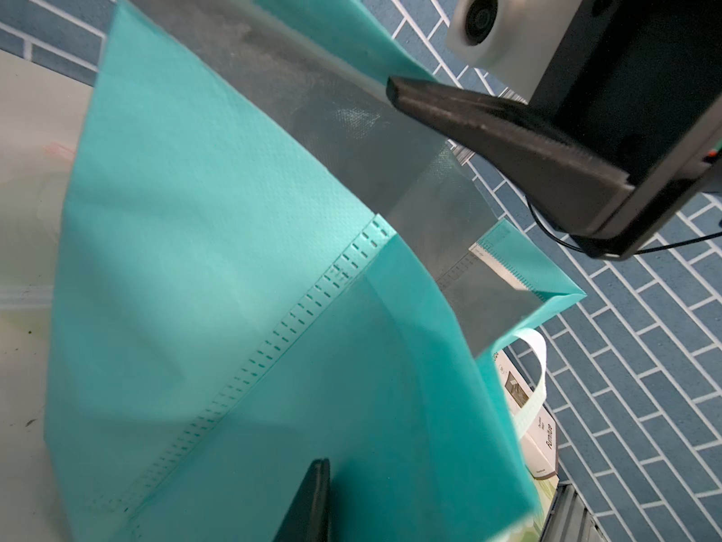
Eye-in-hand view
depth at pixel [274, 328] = 0.093 meters
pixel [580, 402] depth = 0.635 meters
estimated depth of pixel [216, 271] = 0.084 meters
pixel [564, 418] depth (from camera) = 0.648 meters
